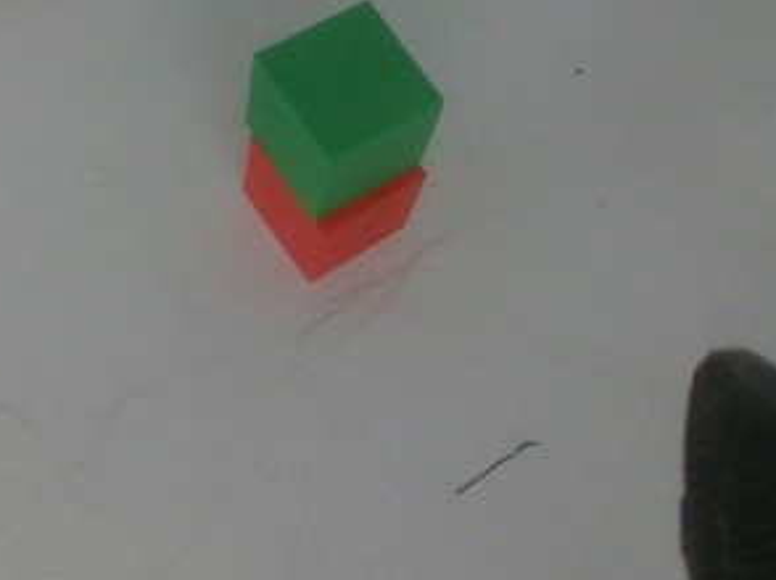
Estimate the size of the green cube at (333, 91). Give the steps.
Real size ≈ 6.4 cm
Edges: (300, 31), (384, 181)
Size in the image = √((384 - 300)² + (181 - 31)²) = 172 px
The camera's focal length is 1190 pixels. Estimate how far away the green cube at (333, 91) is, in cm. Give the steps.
Depth = focal length × real size / size in the image = 1190 × 6.4 / 172 = 44.3 cm
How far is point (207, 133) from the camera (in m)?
0.53
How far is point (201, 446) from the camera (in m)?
0.46
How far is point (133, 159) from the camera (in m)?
0.52
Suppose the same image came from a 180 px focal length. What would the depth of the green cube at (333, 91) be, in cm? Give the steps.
Depth = focal length × real size / size in the image = 180 × 6.4 / 172 = 6.7 cm
